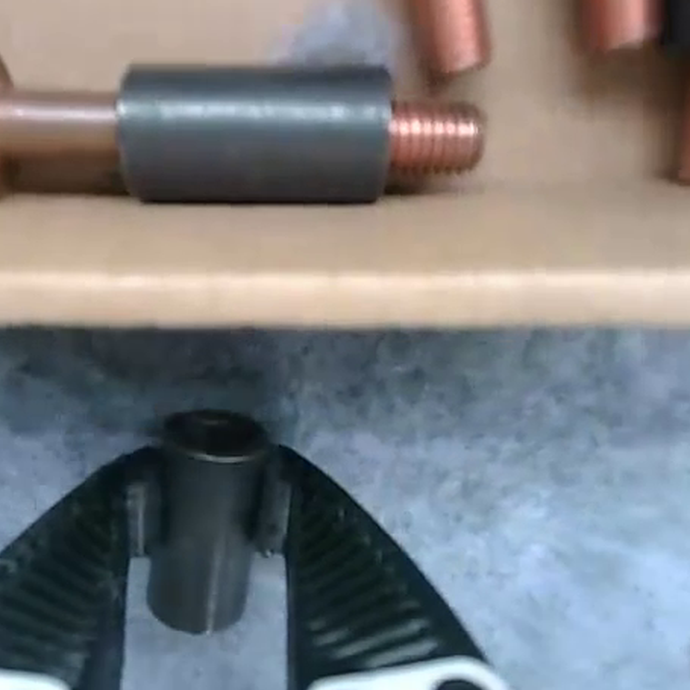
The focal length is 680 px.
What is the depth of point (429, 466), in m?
0.118
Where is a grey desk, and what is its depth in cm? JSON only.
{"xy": [595, 463], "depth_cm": 11.6}
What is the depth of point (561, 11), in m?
0.091
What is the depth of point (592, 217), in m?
0.076
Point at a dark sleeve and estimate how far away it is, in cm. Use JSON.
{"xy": [200, 560], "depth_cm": 11.0}
